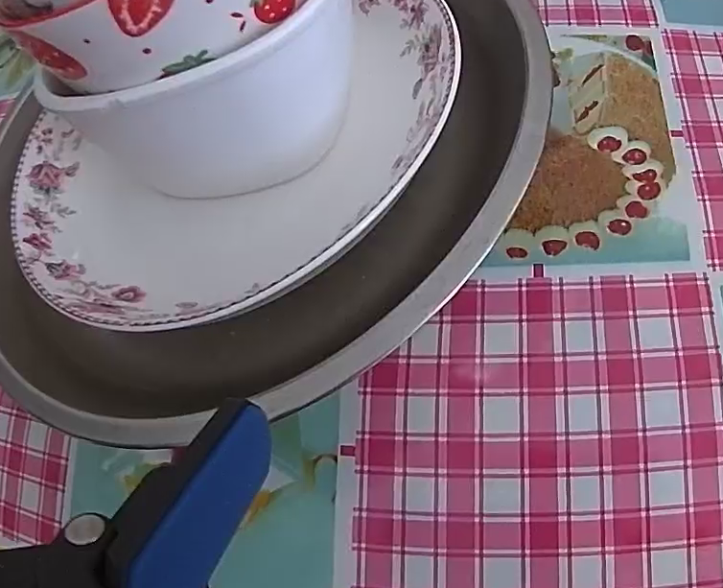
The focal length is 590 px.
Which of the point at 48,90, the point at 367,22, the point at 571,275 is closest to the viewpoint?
the point at 48,90

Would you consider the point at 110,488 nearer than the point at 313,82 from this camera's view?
No

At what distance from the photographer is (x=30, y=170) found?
0.694 ft

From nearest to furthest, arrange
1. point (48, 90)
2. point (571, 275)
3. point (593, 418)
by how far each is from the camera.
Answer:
point (48, 90) → point (593, 418) → point (571, 275)

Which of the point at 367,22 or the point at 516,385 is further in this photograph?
the point at 367,22

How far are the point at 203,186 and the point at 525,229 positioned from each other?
0.115m

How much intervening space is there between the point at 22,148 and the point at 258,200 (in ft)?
0.402

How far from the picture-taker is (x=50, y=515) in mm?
214

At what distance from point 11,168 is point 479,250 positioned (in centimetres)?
20.3

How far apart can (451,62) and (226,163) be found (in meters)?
0.077

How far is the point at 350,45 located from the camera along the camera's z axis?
181 mm

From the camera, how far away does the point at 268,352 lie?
17.6cm

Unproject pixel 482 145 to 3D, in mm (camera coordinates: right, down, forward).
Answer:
(35, -44, 168)

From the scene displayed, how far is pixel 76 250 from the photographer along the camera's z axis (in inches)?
8.00

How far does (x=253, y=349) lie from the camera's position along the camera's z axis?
17.9 centimetres

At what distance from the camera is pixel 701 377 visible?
17.0 centimetres

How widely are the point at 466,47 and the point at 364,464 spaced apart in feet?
0.481

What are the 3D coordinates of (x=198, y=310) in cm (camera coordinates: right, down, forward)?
(-4.9, 0.5, 17.0)

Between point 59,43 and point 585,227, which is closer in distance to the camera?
point 59,43

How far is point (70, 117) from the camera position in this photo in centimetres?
15.2

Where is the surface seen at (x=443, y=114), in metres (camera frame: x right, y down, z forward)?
(0.022, -0.051, 0.162)

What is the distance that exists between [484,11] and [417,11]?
0.027 meters

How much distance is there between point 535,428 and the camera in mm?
181
